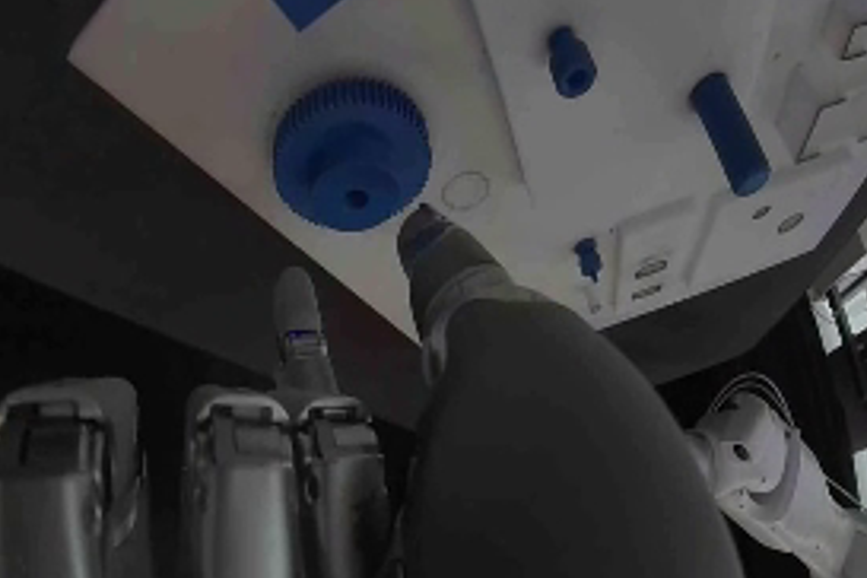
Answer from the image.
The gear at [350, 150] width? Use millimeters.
57
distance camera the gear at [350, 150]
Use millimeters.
139
